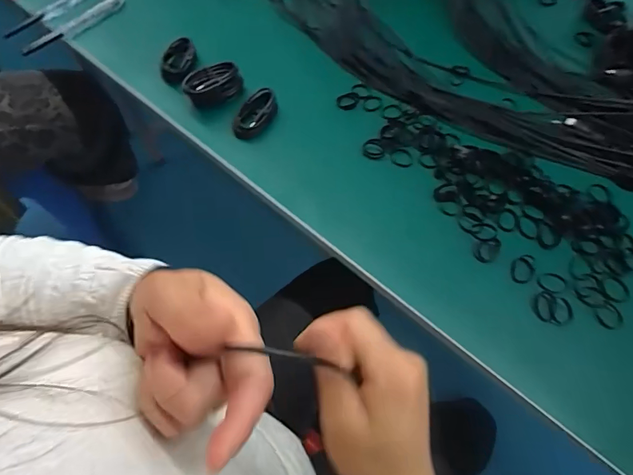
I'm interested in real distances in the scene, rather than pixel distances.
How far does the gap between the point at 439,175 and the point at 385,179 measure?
0.06 meters

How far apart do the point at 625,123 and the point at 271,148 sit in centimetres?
43.2

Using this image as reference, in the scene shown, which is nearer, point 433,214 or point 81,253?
point 81,253

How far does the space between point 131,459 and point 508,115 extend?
53.3cm

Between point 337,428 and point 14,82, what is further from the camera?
point 14,82

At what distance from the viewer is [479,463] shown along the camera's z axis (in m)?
0.60

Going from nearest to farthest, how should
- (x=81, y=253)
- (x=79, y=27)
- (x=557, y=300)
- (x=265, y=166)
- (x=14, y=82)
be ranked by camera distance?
(x=81, y=253)
(x=557, y=300)
(x=265, y=166)
(x=79, y=27)
(x=14, y=82)

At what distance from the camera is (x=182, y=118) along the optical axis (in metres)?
0.55

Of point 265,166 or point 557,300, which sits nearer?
point 557,300

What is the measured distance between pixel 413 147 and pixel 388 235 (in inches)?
4.57

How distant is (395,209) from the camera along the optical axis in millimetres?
494

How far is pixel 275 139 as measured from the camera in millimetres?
556

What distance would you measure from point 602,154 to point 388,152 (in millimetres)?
250

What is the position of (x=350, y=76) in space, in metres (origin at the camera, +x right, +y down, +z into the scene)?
(0.047, -0.219, 0.569)

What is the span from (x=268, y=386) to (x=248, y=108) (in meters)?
0.42

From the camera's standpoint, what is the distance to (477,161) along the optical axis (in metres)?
0.50

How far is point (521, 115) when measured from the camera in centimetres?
52.7

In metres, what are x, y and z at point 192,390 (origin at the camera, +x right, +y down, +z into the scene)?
(-0.058, 0.071, 0.197)

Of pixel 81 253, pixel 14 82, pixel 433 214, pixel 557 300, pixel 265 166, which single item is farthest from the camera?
pixel 14 82

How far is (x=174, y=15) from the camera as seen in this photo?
0.67m

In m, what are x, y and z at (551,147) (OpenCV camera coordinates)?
(0.285, -0.109, 0.504)

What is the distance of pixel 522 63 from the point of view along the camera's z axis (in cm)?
56.6

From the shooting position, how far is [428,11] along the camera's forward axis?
69.4 centimetres
